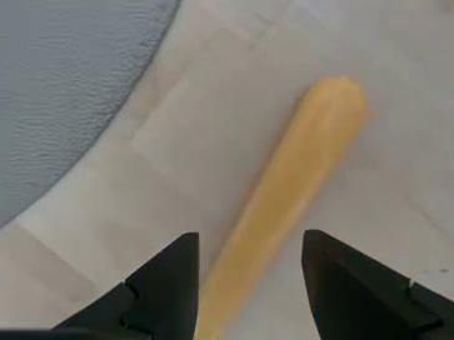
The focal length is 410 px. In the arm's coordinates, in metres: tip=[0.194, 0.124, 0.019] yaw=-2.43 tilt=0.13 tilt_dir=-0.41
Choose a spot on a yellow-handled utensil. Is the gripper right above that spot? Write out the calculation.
Yellow-handled utensil: at (282, 200)
Where the gripper would land: (247, 222)
Gap right in the picture ≈ 0.011 m
Gap up in the picture ≈ 0.008 m
Picture right, in the arm's axes = (cos(yaw), sin(yaw)) = (cos(-2.43), sin(-2.43)) = (-0.757, -0.653)
Picture up, in the arm's axes = (-sin(yaw), cos(yaw)) = (0.653, -0.757)
Move = gap right × picture right + gap up × picture up = 0.011 × (-0.757, -0.653) + 0.008 × (0.653, -0.757) = (-0.003, -0.013) m
Goal = tip + move = (0.194, 0.124) + (-0.003, -0.013) = (0.191, 0.111) m
Length of the move = √((-0.003)² + (-0.013)²) = 0.013 m
Lined up (within 0.02 m)? 0.013 < 0.02, so yes
